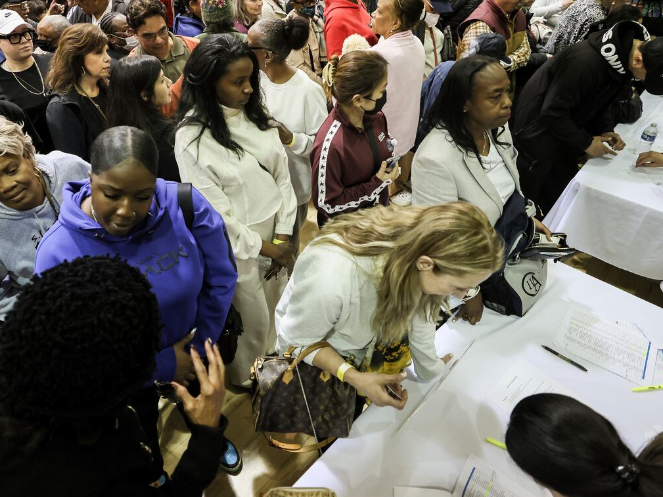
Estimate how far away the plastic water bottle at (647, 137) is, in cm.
298.4
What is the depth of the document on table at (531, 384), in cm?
156.8
